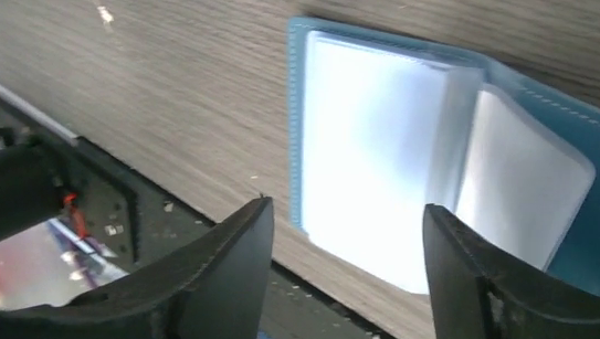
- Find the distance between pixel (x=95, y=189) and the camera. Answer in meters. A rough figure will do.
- 0.36 m or so.
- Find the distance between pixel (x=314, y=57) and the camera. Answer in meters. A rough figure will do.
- 0.18 m or so.
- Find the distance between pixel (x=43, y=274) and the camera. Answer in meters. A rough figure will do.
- 0.55 m or so.
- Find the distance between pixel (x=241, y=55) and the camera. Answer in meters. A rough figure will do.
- 0.22 m or so.
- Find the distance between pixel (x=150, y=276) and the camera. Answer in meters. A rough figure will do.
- 0.09 m or so.
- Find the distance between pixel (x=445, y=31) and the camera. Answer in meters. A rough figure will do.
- 0.16 m or so.
